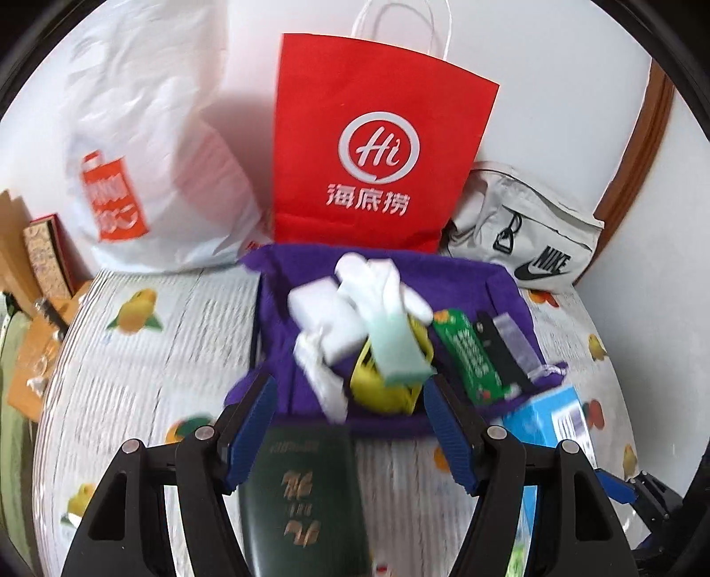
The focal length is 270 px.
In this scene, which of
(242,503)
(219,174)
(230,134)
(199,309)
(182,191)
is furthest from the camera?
(230,134)

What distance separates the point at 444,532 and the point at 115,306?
43.3 centimetres

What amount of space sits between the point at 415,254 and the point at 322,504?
0.968ft

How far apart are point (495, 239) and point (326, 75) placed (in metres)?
0.309

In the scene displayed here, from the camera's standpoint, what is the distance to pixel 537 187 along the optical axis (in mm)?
297

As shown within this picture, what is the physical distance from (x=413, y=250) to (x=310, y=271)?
0.472 ft

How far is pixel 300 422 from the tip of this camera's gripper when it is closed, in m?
0.069

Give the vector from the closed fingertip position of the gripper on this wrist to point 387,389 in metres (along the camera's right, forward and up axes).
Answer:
(0.031, 0.085, -0.032)

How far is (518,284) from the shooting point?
39.6 centimetres

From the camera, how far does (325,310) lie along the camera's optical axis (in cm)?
26.2

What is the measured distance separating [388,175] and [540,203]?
0.789 feet

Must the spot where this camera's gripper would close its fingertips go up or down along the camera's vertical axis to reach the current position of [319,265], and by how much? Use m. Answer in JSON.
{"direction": "up", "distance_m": 0.085}

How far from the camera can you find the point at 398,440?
0.741 ft

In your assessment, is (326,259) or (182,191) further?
(326,259)

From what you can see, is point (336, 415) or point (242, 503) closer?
point (242, 503)

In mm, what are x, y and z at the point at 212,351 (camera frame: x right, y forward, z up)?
(-137, 246, -43)

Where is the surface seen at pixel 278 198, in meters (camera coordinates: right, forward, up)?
(-0.087, 0.300, 0.131)

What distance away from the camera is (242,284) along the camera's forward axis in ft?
0.999

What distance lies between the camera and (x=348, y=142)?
0.245 meters

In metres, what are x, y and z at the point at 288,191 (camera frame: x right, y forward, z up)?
(-0.073, 0.292, 0.136)

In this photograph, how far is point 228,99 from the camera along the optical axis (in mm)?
265

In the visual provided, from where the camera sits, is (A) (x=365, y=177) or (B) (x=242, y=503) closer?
(B) (x=242, y=503)

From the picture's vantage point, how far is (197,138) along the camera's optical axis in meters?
0.182

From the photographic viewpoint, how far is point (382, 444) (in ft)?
0.728

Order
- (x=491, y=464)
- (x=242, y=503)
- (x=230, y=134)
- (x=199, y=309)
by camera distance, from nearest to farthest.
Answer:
(x=491, y=464)
(x=242, y=503)
(x=199, y=309)
(x=230, y=134)

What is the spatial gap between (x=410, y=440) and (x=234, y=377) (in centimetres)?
17.5

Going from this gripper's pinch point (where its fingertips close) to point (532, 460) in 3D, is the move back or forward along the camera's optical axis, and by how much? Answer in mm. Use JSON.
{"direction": "back", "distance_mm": 68}
